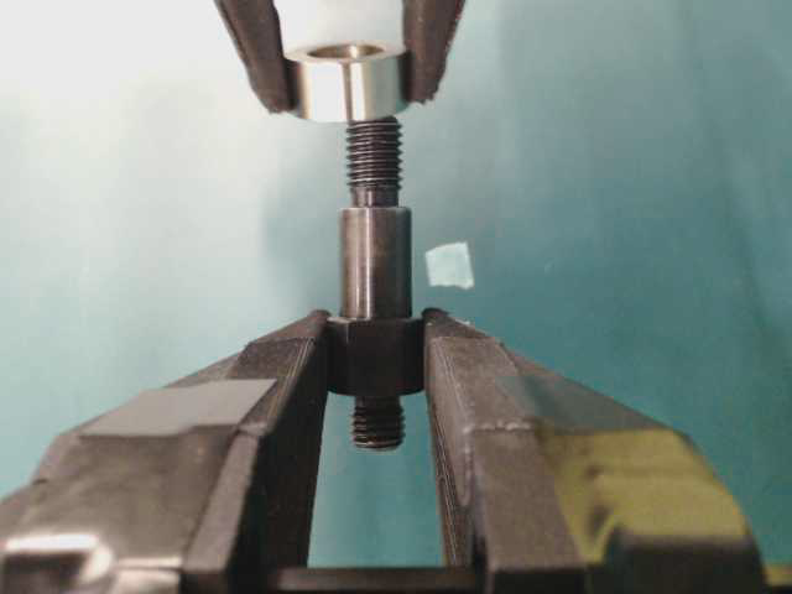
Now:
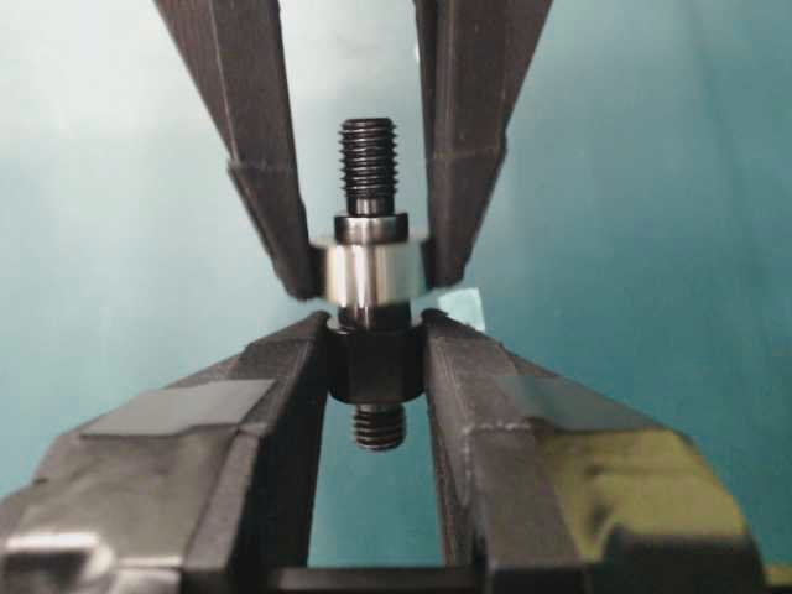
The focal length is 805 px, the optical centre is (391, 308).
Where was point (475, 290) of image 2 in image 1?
[464, 244]
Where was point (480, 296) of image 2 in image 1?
[469, 250]
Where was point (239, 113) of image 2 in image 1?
moved
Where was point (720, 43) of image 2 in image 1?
out of view
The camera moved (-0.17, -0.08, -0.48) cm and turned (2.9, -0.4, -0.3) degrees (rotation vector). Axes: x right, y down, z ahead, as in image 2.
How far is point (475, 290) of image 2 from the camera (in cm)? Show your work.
In image 1: (464, 244)
Lens distortion: small
Corrected for the turn = (464, 244) rotated by (-2.9, 0.4, 0.3) degrees = (470, 285)
Parallax in x = 470 - 475 = -5 px, too small to triangulate
Depth by eye ≈ 22.2 cm
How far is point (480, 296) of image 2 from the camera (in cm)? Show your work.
In image 1: (469, 250)
Lens distortion: small
Corrected for the turn = (469, 250) rotated by (-2.9, 0.4, 0.3) degrees = (475, 291)
Parallax in x = 475 - 480 = -5 px, too small to triangulate
Depth by eye ≈ 22.2 cm
